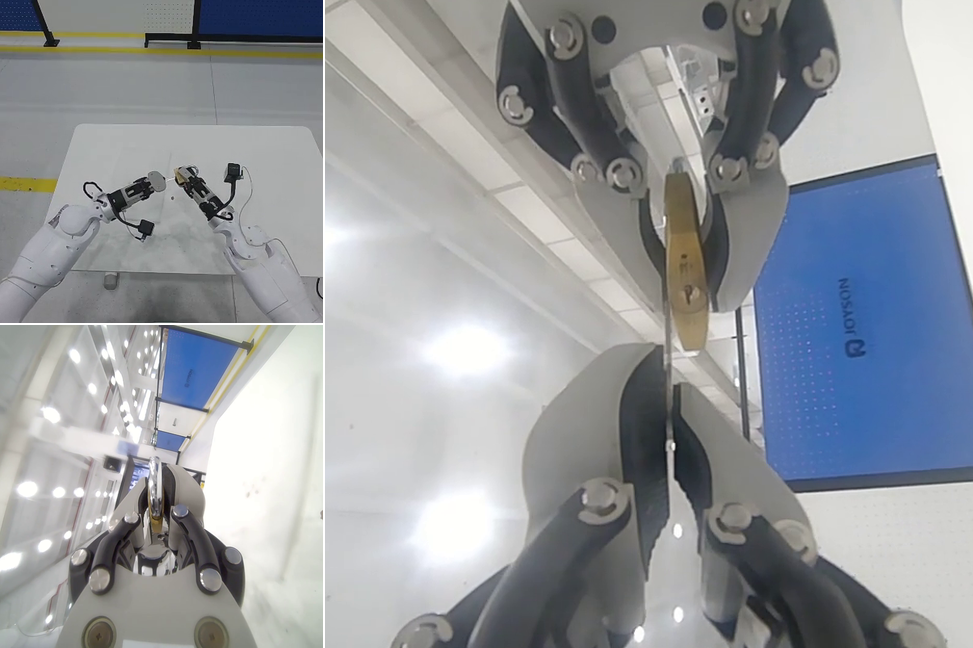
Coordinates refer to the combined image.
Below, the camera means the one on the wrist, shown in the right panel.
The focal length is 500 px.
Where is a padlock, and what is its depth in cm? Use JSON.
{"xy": [683, 275], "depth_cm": 13.9}
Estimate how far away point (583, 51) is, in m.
0.112
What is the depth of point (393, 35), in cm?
393.7
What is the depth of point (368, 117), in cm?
425.0
